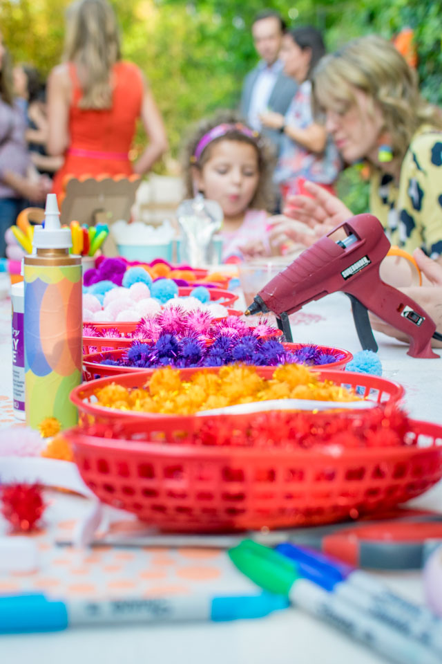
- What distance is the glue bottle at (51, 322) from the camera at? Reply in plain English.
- Looking through the camera, the glue bottle at (51, 322) is about 76.2 cm away.
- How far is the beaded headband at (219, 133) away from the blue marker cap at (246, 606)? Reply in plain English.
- The distance separating the beaded headband at (219, 133) and the blue marker cap at (246, 606) is roughly 197.2 cm.
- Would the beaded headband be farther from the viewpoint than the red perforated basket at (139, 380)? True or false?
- true
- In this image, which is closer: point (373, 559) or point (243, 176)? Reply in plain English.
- Looking at point (373, 559) and point (243, 176), what sits nearer the lens is point (373, 559).
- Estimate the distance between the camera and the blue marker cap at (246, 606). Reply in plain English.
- In this image, the depth of the blue marker cap at (246, 606) is roughly 58.2 cm.
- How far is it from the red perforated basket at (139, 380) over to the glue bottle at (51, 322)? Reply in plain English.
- The red perforated basket at (139, 380) and the glue bottle at (51, 322) are 7.5 cm apart.
